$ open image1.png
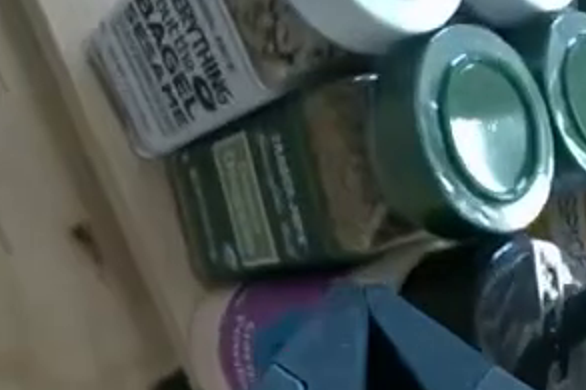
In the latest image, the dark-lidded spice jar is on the right.
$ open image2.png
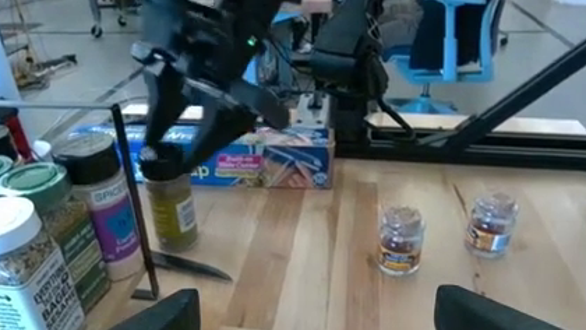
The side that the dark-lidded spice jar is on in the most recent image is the left.
